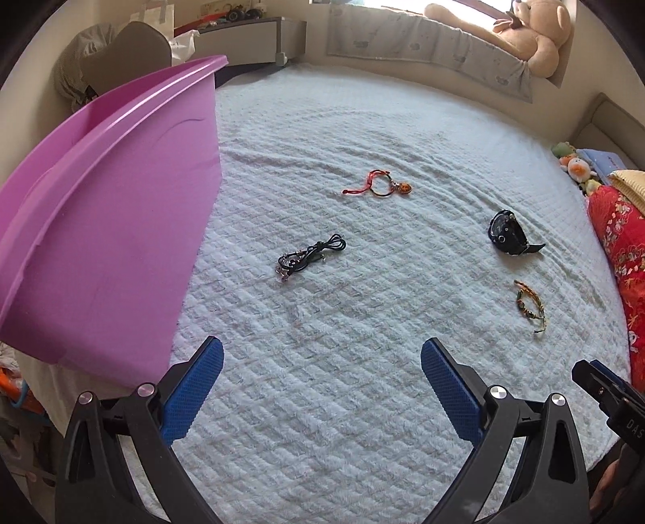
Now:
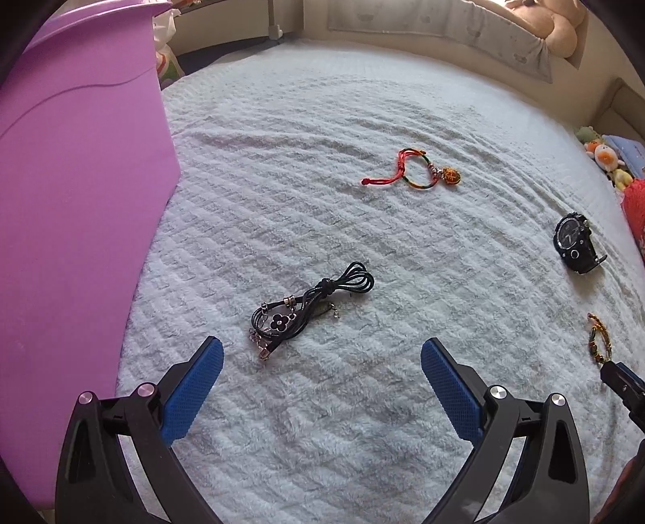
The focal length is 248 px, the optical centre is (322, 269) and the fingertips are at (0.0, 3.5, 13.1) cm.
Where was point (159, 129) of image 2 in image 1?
[212, 143]
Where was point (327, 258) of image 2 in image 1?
[320, 233]
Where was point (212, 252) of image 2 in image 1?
[251, 228]
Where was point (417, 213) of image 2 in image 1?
[376, 211]
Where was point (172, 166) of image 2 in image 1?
[217, 172]
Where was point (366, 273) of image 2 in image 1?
[342, 239]
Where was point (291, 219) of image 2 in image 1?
[299, 212]
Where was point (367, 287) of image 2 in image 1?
[342, 247]
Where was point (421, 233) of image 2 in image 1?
[377, 222]
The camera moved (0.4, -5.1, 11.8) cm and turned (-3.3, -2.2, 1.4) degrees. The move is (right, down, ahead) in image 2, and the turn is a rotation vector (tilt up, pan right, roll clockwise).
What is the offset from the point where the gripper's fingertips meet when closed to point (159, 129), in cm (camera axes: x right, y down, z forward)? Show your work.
Same point in image 1: (212, 143)
Lens distortion: too large to triangulate
Estimated depth ≈ 14.6 cm
Right of the camera ≈ -13.4 cm
Down from the camera ≈ -11.6 cm
From the fingertips = (right, down, depth) - fingertips = (-13.4, -11.6, 14.6) - (0.0, 3.5, 13.1) = (-13.4, -15.1, 1.5) cm
Between the fingers? no
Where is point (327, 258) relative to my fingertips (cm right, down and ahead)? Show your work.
Same point in image 1: (320, 233)
Lens distortion: small
Without the rotation = (320, 233) rotated by (3.3, 2.2, -1.4) degrees = (328, 218)
Parallax in y = 218 - 258 = -40 px
Pixels from centre = 218 - 269 = -51 px
Depth = (focal length · move down - pixels from centre · move ahead) / parallax = (248 · (-5.1) - (-51) · 11.8) / (-40) = (-1264.8 - (-601.8)) / (-40) = -663 / (-40) = 16.6 cm
Right of the camera = (x - centre x) · depth / focal length = (327 - 322) · 16.6 / 248 = 0.3 cm
Down from the camera = (y - centre y) · depth / focal length = (258 - 269) · 16.6 / 248 = -0.7 cm
From the fingertips = (right, down, depth) - fingertips = (0.3, -0.7, 16.6) - (0.0, 3.5, 13.1) = (0.3, -4.2, 3.5) cm
Between the fingers? no
